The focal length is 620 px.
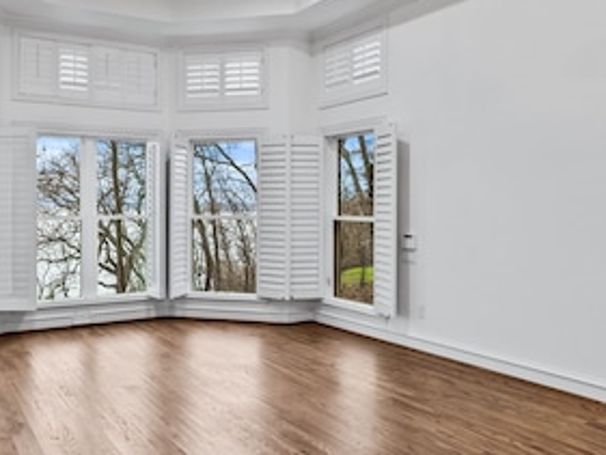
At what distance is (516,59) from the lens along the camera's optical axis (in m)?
4.39

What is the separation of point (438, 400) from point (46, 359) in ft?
9.39

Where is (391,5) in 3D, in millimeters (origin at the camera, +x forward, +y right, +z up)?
(5346, 726, 1913)

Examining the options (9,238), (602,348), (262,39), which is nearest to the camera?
(602,348)

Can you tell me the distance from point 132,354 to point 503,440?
9.18 feet

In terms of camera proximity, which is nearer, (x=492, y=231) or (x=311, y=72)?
(x=492, y=231)

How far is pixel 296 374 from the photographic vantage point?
4.37 m

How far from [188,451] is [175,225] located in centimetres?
345

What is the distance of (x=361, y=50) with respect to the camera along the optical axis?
225 inches

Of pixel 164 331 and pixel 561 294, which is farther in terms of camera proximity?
pixel 164 331

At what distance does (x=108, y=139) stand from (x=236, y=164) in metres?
1.33

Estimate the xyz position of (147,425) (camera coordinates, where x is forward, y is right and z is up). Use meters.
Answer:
(3.25, -0.85, -1.06)

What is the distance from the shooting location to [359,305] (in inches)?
228

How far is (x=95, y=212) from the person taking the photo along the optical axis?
5910 mm

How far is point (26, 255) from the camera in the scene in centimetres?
520

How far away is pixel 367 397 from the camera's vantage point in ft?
12.8

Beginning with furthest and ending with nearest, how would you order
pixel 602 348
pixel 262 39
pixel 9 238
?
pixel 262 39, pixel 9 238, pixel 602 348

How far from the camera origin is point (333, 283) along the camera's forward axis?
20.3 ft

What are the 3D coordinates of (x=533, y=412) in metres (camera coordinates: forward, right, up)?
(3.71, 1.29, -1.05)

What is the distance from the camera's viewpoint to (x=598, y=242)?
3942mm

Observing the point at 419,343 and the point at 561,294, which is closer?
the point at 561,294

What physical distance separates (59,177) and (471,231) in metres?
3.78

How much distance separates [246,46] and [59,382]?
377 centimetres
